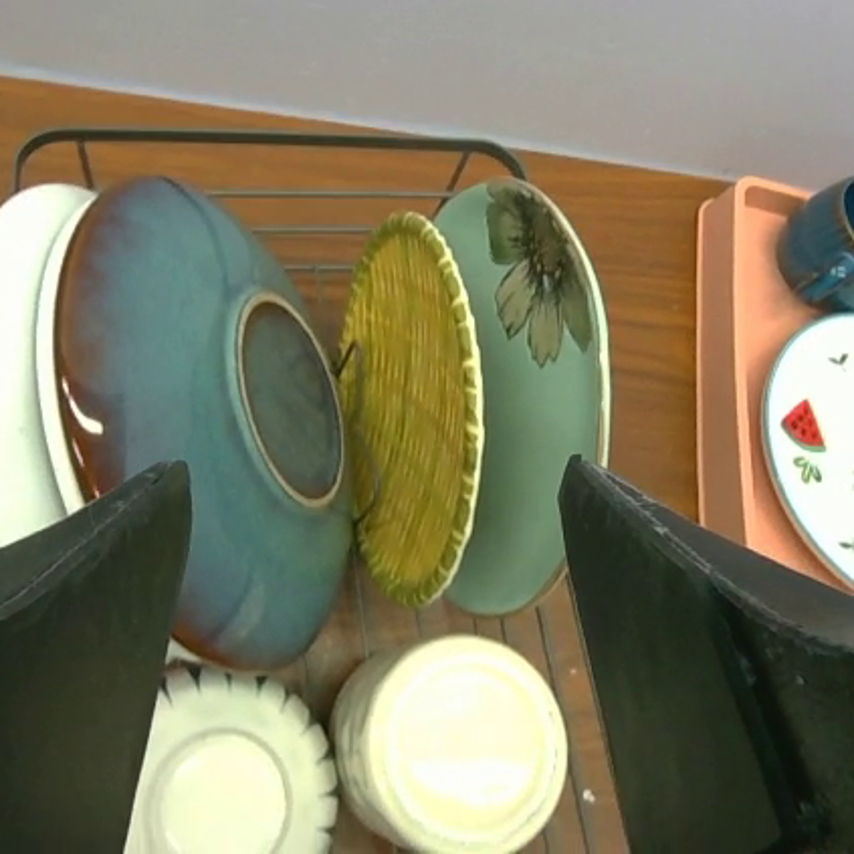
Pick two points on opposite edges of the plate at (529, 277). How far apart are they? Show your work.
True size ~ 17.4 cm
Edge pixels: (519, 181), (532, 603)
Size in pixels = sqrt((532 - 519)**2 + (603 - 181)**2) = 422 px
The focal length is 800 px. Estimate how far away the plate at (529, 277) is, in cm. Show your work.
Depth = focal length * true size / size in pixels = 800 * 17.4 / 422 = 33.0 cm
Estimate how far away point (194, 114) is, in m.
0.515
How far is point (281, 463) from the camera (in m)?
0.318
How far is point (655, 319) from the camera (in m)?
0.541
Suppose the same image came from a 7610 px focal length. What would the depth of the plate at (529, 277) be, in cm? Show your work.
Depth = focal length * true size / size in pixels = 7610 * 17.4 / 422 = 313.8 cm
